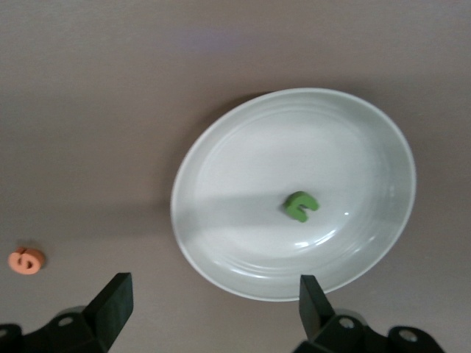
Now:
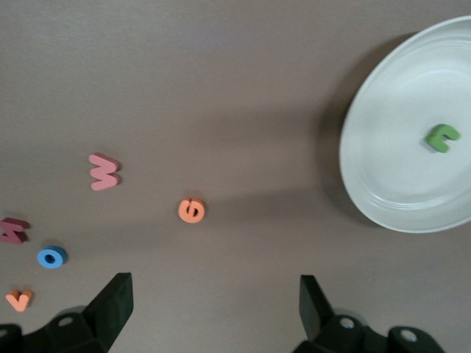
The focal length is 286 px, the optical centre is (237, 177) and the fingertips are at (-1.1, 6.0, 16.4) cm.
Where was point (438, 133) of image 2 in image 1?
[294, 203]
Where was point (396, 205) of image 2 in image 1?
[253, 267]
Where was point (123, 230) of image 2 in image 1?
out of view
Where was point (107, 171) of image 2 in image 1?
out of view
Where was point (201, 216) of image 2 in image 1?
[36, 269]
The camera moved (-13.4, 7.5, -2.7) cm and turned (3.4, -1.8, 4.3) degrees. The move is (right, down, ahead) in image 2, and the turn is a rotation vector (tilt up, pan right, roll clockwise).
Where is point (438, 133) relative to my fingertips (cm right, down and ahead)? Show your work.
Match in image 1: (294, 203)
Lens distortion: small
Corrected for the turn = (294, 203) rotated by (-3.4, 1.8, -4.3) degrees = (306, 216)
Parallax in x = 306 - 438 = -132 px
Pixels from centre = 306 - 237 = 69 px
Depth = (focal length * move right - pixels from centre * move ahead) / parallax = (286 * (-13.4) - 69 * (-2.7)) / (-132) = (-3832.4 - (-186.3)) / (-132) = -3646.1 / (-132) = 27.6 cm
Right of the camera: about 19.7 cm
Down from the camera: about -4.3 cm
Offset = (right, down, depth) - fingertips = (19.7, -4.3, 27.6) - (-1.1, 6.0, 16.4) = (20.8, -10.3, 11.2) cm
Is that point where the fingertips would close? no
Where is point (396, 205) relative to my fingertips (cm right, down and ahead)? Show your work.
Match in image 1: (253, 267)
Lens distortion: small
Corrected for the turn = (253, 267) rotated by (-3.4, 1.8, -4.3) degrees = (270, 284)
Parallax in x = 270 - 396 = -126 px
Pixels from centre = 270 - 237 = 33 px
Depth = (focal length * move right - pixels from centre * move ahead) / parallax = (286 * (-13.4) - 33 * (-2.7)) / (-126) = (-3832.4 - (-89.1)) / (-126) = -3743.3 / (-126) = 29.7 cm
Right of the camera: about 16.7 cm
Down from the camera: about 2.9 cm
Offset = (right, down, depth) - fingertips = (16.7, 2.9, 29.7) - (-1.1, 6.0, 16.4) = (17.8, -3.1, 13.3) cm
Is that point where the fingertips would close? no
